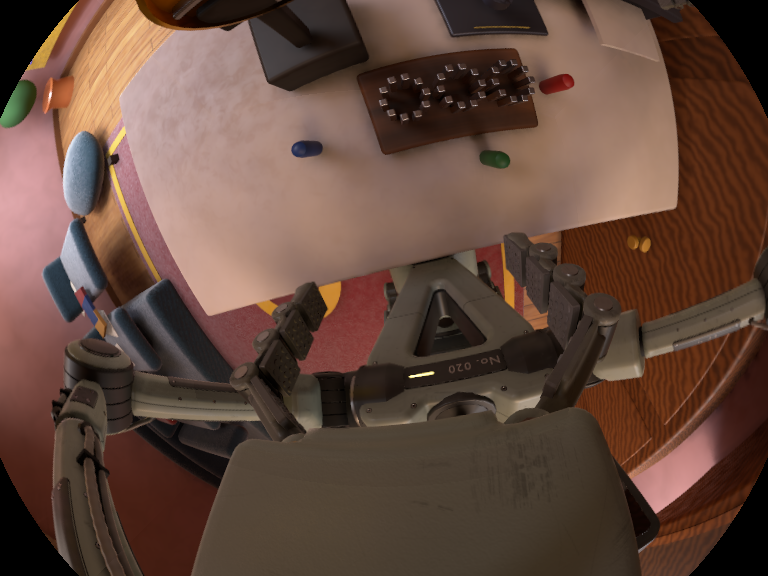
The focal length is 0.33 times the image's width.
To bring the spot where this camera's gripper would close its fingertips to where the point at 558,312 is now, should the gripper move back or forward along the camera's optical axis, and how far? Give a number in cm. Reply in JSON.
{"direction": "back", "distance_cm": 6.8}

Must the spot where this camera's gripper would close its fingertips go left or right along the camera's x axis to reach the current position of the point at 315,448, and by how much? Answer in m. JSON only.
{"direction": "left", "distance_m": 0.029}

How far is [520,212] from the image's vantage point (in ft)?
1.259

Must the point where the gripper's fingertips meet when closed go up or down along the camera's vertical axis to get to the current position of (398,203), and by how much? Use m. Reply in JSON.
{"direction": "up", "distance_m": 0.130}

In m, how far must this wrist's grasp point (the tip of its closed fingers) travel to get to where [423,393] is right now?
0.223

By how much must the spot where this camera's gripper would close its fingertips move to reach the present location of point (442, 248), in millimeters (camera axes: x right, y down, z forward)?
(88, -61, 284)

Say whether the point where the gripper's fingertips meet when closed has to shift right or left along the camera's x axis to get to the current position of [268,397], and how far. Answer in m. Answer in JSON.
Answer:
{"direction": "left", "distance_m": 0.057}

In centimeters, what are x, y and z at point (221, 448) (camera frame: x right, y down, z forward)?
(-144.4, 142.6, 160.1)

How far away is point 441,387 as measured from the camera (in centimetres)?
31.1

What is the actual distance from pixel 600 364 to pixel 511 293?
1.171m

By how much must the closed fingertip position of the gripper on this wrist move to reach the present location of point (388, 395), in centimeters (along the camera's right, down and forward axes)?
(-0.9, 15.4, 17.4)

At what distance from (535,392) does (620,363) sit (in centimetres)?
13.1

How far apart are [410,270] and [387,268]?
0.572 feet

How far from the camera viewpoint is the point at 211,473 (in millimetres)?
2015

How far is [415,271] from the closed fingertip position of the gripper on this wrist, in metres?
0.462

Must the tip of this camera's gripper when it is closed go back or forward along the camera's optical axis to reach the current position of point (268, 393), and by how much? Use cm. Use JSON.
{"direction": "back", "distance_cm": 6.8}

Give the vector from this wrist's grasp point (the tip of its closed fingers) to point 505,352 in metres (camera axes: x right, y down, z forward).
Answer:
(0.152, 0.097, 0.165)

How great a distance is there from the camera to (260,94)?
0.989 feet

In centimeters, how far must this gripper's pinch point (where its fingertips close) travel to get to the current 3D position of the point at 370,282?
122.1

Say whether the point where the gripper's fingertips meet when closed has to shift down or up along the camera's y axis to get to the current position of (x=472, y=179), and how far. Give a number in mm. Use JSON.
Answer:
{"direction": "up", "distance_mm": 166}
